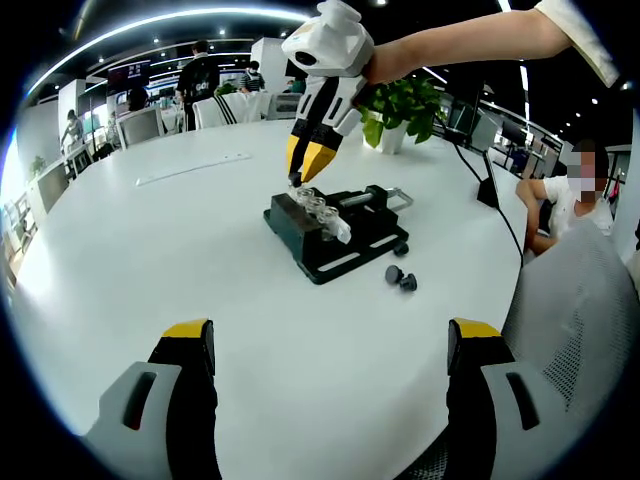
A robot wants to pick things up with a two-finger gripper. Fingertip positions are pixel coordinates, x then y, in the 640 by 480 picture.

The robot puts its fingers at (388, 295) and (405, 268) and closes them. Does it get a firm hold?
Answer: Yes

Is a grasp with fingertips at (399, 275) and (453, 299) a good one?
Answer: No

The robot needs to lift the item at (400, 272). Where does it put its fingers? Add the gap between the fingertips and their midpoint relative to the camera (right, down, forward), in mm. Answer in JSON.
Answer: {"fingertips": [[391, 291], [406, 272]], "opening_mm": 36, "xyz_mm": [75, 52, 205]}

